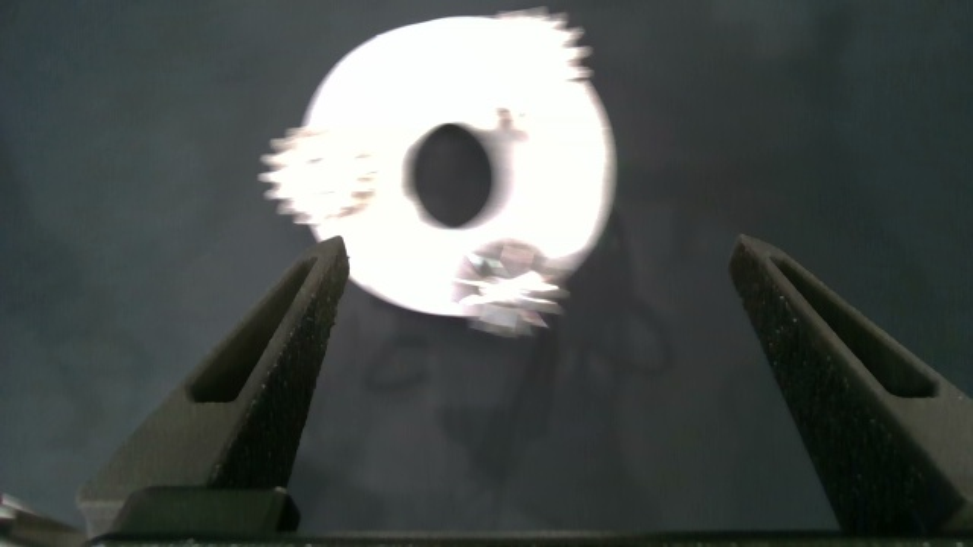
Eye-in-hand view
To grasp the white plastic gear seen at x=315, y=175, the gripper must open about 5.8 cm.
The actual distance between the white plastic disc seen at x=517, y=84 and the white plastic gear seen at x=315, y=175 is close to 10.4 cm.
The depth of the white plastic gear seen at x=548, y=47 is 22.2 cm.
